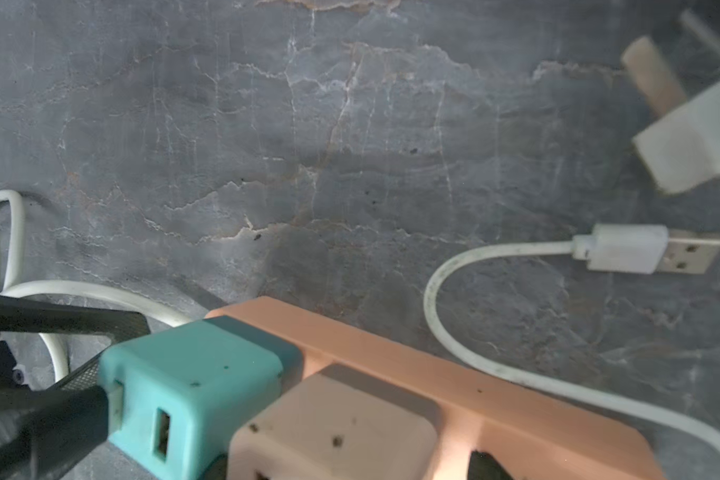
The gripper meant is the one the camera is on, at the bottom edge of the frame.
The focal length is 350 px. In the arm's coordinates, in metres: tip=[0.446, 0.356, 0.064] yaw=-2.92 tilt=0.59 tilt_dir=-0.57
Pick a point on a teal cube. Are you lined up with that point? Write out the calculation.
Teal cube: at (195, 392)
Going straight down, the gripper lands at: (359, 470)
Error right in the image ≈ -0.035 m
Error up in the image ≈ 0.021 m
Image right, in the arm's axes = (cos(yaw), sin(yaw)) = (cos(-2.92), sin(-2.92)) = (-0.976, -0.220)
Image up, in the arm's axes = (-sin(yaw), cos(yaw)) = (0.220, -0.976)
Move = error right · image right + error up · image up = -0.035 · (-0.976, -0.220) + 0.021 · (0.220, -0.976) = (0.039, -0.013) m
Goal = tip + move = (0.446, 0.356) + (0.039, -0.013) = (0.485, 0.343) m
Length of the move = √(0.039² + (-0.013)²) = 0.041 m
Lined up (within 0.02 m)? 0.041 ≥ 0.02, so no
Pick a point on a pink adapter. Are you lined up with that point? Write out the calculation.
Pink adapter: at (336, 447)
Going straight down, the gripper lands at: (359, 470)
Error right in the image ≈ 0.003 m
Error up in the image ≈ 0.015 m
Image right, in the arm's axes = (cos(yaw), sin(yaw)) = (cos(-2.92), sin(-2.92)) = (-0.976, -0.220)
Image up, in the arm's axes = (-sin(yaw), cos(yaw)) = (0.220, -0.976)
Move = error right · image right + error up · image up = 0.003 · (-0.976, -0.220) + 0.015 · (0.220, -0.976) = (0.000, -0.015) m
Goal = tip + move = (0.446, 0.356) + (0.000, -0.015) = (0.446, 0.341) m
Length of the move = √(0.000² + (-0.015)²) = 0.015 m
Lined up (within 0.02 m)? 0.015 < 0.02, so yes
